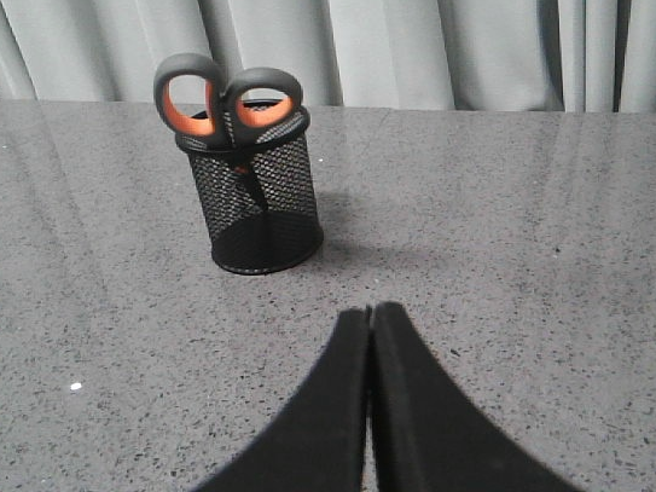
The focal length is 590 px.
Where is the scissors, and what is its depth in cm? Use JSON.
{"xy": [231, 123], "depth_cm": 33.9}
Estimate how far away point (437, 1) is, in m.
0.63
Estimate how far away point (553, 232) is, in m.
0.42
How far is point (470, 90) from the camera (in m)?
0.68
